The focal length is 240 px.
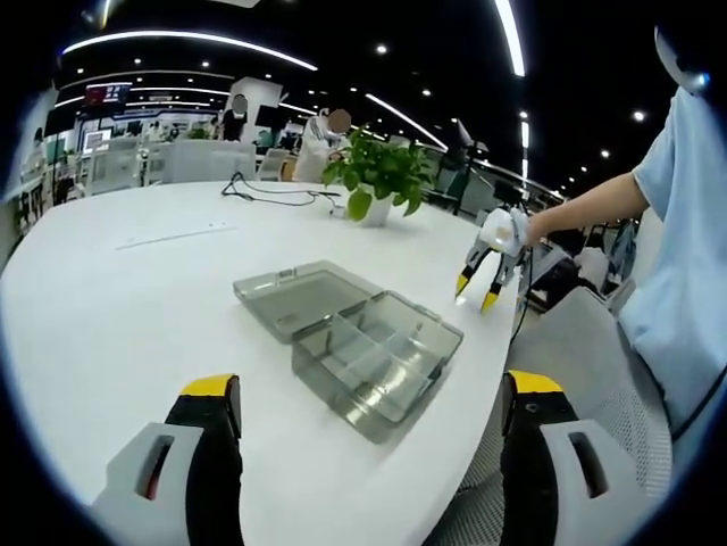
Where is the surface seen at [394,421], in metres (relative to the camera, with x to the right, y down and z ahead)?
(0.017, 0.102, 0.140)

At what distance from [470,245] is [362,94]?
5046mm

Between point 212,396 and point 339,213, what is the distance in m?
0.72

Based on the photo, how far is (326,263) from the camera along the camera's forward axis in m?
0.37

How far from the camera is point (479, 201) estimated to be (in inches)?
182.63

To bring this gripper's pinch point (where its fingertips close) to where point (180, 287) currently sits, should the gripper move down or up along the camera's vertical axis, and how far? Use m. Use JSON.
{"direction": "up", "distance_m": 0.037}

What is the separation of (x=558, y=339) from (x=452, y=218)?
4.829ft

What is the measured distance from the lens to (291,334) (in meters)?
0.20

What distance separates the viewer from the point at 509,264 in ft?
1.23

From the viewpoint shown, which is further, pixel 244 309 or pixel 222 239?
pixel 222 239

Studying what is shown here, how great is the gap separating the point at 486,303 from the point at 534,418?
0.38 metres

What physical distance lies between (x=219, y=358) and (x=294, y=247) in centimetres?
30.5

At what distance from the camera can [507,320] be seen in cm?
43.0

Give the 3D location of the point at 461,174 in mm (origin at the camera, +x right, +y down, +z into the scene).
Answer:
(849, -892, 1971)

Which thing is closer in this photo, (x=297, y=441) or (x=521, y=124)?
(x=297, y=441)

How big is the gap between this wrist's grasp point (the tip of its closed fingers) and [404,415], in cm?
5.9

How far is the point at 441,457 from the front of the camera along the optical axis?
156mm

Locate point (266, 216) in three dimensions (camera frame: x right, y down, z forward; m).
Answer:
(-0.275, -0.146, 0.586)

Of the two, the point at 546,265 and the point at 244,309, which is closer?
the point at 244,309

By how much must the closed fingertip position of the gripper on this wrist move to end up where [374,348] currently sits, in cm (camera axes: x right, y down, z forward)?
(0.1, 1.3, 9.8)

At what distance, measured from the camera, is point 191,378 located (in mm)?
155

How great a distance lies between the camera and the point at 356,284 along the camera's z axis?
336 mm

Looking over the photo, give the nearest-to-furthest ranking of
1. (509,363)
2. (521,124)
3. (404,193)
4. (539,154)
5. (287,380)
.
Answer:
(287,380) < (509,363) < (404,193) < (521,124) < (539,154)

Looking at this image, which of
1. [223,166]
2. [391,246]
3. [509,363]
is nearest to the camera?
[509,363]

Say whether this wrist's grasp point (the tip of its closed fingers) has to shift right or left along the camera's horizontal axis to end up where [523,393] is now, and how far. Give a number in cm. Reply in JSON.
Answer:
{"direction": "right", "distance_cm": 6.3}

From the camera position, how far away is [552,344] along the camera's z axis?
0.860ft

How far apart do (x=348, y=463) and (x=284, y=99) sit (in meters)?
5.96
